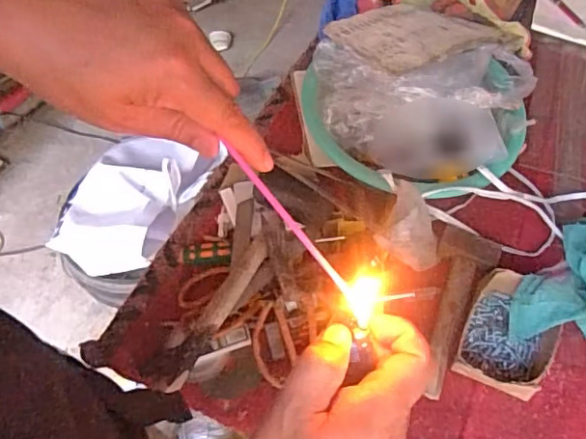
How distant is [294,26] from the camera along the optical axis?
88.07 inches

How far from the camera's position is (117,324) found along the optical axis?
71.6cm

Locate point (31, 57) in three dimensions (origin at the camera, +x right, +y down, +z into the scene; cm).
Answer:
(-14.2, -8.9, 30.5)

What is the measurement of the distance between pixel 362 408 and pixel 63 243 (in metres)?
0.948

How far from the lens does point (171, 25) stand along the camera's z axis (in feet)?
1.042

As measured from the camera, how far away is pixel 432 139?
72.0 centimetres

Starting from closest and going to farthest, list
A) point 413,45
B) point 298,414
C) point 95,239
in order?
1. point 298,414
2. point 413,45
3. point 95,239

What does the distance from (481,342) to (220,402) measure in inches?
12.48

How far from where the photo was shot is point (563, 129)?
0.865 meters

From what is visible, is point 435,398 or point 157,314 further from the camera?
point 157,314

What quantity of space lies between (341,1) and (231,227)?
1.620ft

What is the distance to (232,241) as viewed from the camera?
73.7cm

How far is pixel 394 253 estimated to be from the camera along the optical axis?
746 millimetres

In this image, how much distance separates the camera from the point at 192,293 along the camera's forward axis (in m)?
0.715

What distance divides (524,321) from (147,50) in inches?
21.43

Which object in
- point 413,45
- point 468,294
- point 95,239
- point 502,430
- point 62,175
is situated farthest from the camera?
point 62,175

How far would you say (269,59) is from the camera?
7.160 feet

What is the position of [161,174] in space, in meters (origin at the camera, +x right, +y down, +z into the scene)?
(-0.261, -0.093, 1.116)

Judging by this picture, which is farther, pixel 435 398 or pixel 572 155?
pixel 572 155

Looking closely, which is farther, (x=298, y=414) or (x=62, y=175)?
(x=62, y=175)

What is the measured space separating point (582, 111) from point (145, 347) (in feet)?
2.564

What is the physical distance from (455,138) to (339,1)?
41.4 centimetres

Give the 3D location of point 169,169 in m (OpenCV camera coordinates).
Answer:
(-0.246, -0.103, 1.116)
